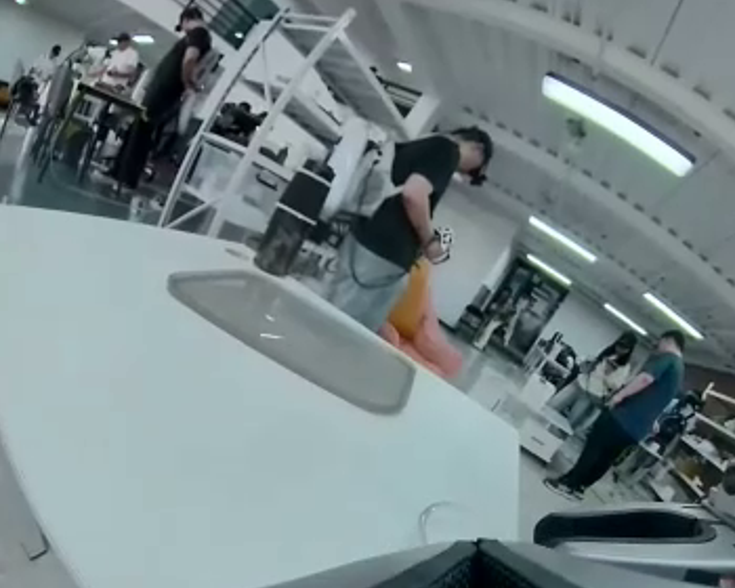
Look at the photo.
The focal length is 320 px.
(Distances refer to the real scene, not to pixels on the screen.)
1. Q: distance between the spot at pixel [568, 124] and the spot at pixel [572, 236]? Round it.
2.4 m
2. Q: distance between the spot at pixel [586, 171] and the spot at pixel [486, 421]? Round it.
3.8 m
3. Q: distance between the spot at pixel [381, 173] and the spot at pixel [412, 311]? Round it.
0.9 m
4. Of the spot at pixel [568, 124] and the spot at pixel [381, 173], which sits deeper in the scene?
the spot at pixel [568, 124]
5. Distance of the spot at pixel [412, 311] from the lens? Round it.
2.0 m
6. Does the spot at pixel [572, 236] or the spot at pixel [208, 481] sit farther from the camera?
the spot at pixel [572, 236]
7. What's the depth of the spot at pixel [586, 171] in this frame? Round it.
3.1 m
